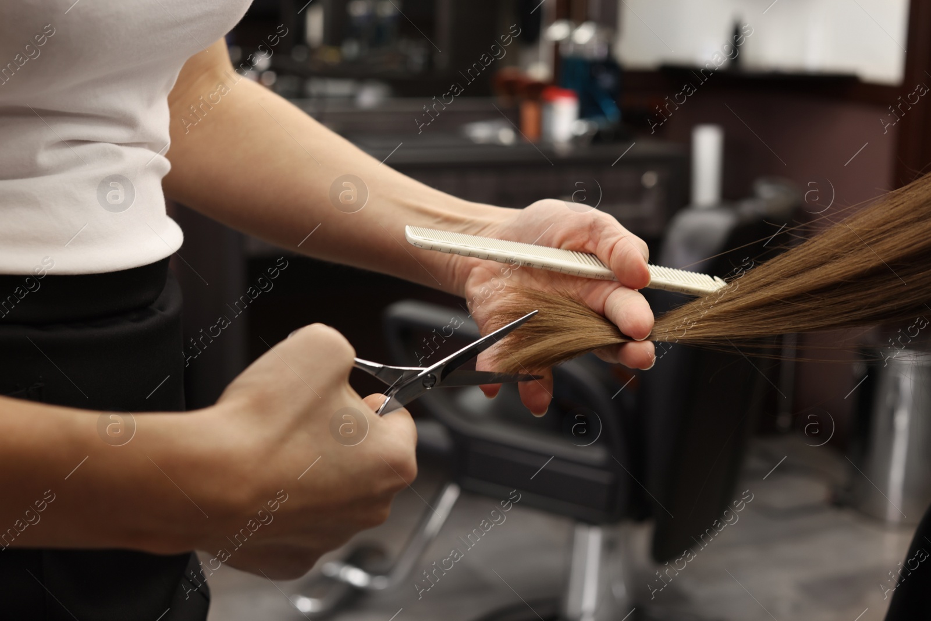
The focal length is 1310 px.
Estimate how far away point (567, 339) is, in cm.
71.1
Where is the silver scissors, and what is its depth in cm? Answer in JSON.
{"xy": [440, 372], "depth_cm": 68.5}
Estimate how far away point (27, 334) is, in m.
0.61
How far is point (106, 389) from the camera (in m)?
0.65
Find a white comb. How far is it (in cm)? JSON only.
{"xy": [555, 259], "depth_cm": 68.8}
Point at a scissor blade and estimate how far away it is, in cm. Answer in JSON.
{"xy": [475, 349], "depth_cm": 69.5}
